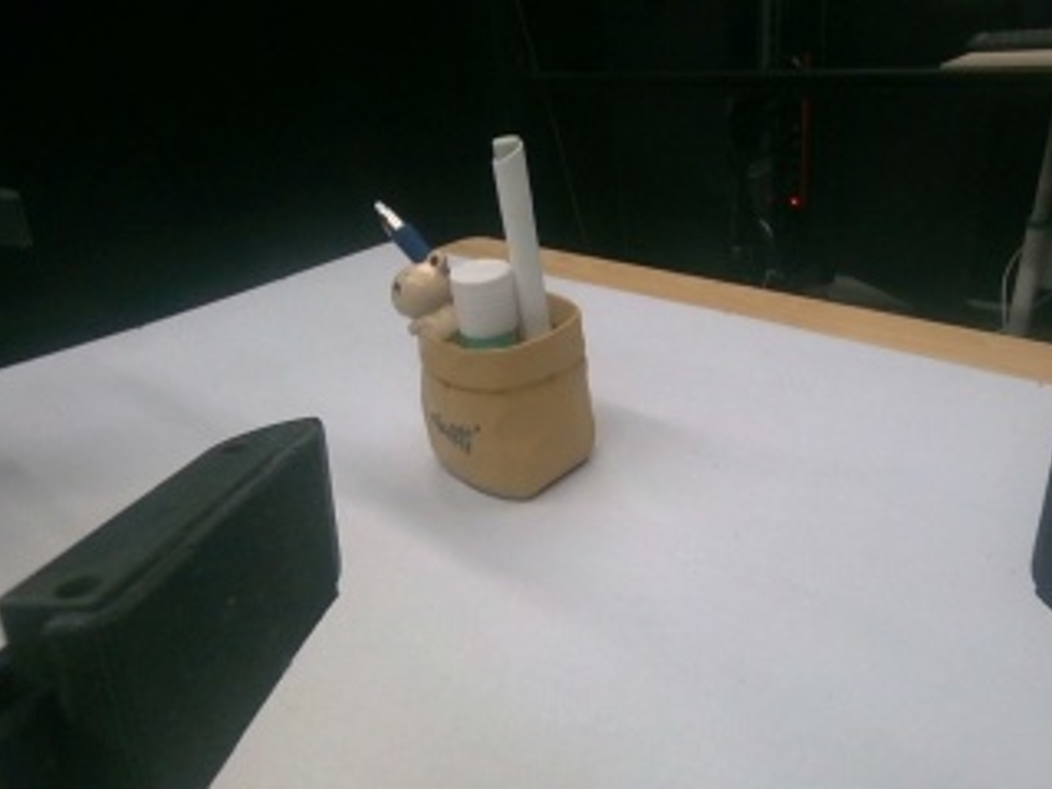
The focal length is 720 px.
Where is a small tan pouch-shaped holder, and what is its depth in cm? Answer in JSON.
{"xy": [504, 396], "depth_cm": 30.2}
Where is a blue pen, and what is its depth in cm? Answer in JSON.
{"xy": [402, 235], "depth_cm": 33.2}
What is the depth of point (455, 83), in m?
1.42
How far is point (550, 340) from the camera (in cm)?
30.1
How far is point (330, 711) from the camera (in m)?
0.23
